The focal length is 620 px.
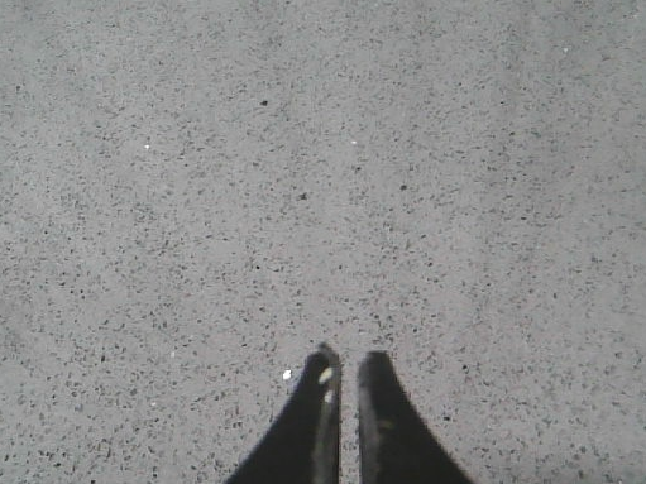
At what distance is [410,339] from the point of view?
0.304 meters

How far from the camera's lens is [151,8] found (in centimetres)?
51.0

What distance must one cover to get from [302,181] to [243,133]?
6.2 cm

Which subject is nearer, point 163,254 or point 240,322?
point 240,322

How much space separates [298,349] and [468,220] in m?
0.119

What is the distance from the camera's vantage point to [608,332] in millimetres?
294

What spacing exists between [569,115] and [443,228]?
0.120 m

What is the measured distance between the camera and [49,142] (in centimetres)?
42.4

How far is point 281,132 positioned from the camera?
40.5 cm

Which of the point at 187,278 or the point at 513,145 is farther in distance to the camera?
the point at 513,145

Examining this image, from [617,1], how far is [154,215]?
36.0cm

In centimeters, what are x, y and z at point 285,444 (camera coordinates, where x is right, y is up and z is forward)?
(-0.5, -2.6, 8.2)

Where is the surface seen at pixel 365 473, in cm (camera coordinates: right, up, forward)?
(0.5, -2.9, 7.8)

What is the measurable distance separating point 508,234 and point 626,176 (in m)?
0.080

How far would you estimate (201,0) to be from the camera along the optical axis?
0.509 meters

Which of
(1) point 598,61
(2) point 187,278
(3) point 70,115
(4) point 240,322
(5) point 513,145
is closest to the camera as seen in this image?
(4) point 240,322

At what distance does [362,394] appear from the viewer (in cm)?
9.6

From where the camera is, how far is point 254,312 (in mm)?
324

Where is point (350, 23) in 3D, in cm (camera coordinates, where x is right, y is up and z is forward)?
(2.1, 16.6, 46.7)

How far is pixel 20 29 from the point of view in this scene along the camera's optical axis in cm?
51.1

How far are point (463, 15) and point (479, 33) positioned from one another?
0.97 inches

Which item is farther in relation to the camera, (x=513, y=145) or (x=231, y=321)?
(x=513, y=145)

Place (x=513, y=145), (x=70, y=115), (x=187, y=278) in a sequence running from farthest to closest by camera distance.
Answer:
1. (x=70, y=115)
2. (x=513, y=145)
3. (x=187, y=278)
